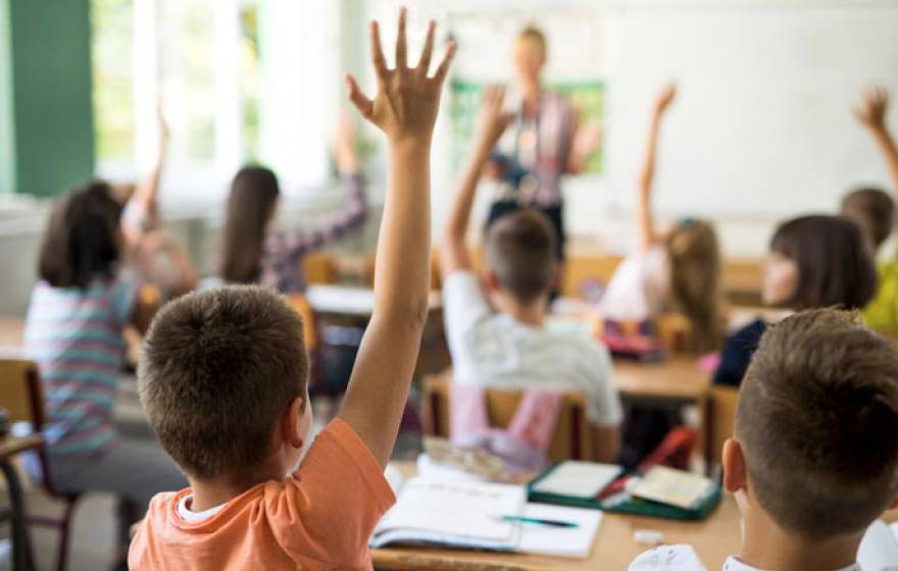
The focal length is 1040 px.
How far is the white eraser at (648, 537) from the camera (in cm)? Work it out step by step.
Edge pixels: (632, 536), (664, 539)
True size ≈ 5.4 cm
Size in the image = √((664 - 632)² + (539 - 536)²) = 32 px
Distance = focal length · true size / size in the image = 1040 · 5.4 / 32 = 175.5 cm
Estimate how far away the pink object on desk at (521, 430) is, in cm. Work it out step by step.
Edge pixels: (449, 423), (556, 423)
True size ≈ 27.0 cm
Size in the image = 556 - 449 = 107 px
Distance = focal length · true size / size in the image = 1040 · 27.0 / 107 = 262.4 cm
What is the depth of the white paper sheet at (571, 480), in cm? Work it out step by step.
Edge pixels: (531, 490), (622, 468)
True size ≈ 18.6 cm
Size in the image = √((622 - 531)² + (490 - 468)²) = 94 px
Distance = focal length · true size / size in the image = 1040 · 18.6 / 94 = 205.8 cm
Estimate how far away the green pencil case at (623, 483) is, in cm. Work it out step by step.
Edge pixels: (532, 480), (718, 502)
True size ≈ 35.1 cm
Size in the image = √((718 - 532)² + (502 - 480)²) = 187 px
Distance = focal length · true size / size in the image = 1040 · 35.1 / 187 = 195.2 cm
